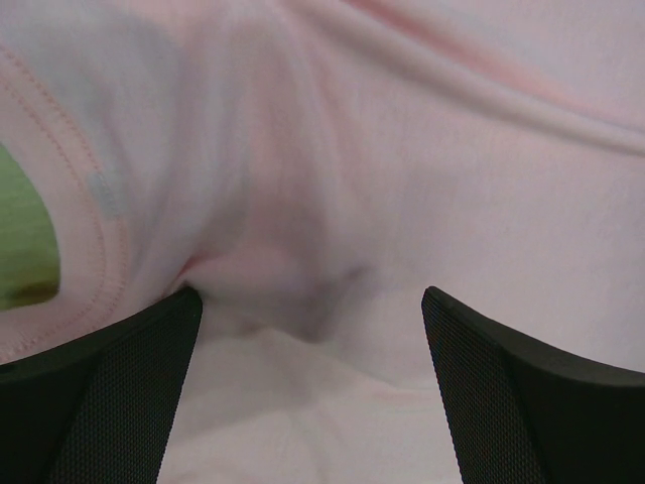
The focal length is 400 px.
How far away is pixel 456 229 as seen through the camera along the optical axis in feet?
0.581

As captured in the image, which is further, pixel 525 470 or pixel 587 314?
pixel 587 314

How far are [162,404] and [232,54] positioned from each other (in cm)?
11.4

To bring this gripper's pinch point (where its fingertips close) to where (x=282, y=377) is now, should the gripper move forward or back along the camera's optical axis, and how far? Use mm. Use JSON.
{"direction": "forward", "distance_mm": 25}

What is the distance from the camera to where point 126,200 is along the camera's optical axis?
132 millimetres

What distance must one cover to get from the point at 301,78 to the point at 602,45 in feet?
0.443

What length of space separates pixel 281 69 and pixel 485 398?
0.120 meters

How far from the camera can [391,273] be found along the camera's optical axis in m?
0.174

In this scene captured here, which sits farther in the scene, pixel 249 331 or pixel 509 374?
pixel 249 331

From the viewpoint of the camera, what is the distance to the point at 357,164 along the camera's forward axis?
156 mm

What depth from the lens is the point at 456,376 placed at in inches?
4.41

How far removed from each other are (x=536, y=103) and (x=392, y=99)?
0.068 m

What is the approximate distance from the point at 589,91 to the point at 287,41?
0.449 feet

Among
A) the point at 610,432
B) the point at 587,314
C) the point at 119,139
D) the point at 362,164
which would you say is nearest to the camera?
the point at 610,432

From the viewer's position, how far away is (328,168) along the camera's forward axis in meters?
0.153

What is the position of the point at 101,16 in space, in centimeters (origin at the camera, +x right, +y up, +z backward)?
(-6.8, 7.0, -11.9)

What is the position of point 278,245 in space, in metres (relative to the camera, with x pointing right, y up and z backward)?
(-0.018, 0.001, -0.156)

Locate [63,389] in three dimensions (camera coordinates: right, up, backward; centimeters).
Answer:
(-4.9, -2.7, -7.3)

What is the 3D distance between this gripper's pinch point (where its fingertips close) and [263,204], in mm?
39

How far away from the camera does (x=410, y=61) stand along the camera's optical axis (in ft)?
0.490

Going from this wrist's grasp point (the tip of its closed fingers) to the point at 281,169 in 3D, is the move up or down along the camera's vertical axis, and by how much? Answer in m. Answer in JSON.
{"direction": "up", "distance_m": 0.048}

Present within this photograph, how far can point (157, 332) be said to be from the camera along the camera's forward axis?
0.113 m

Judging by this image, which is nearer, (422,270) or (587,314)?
(422,270)

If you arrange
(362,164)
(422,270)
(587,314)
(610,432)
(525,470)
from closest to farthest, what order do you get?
(610,432)
(525,470)
(362,164)
(422,270)
(587,314)

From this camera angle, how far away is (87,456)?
80 millimetres

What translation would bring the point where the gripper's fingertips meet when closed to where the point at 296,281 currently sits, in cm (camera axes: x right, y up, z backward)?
(-0.5, 0.4, -1.3)
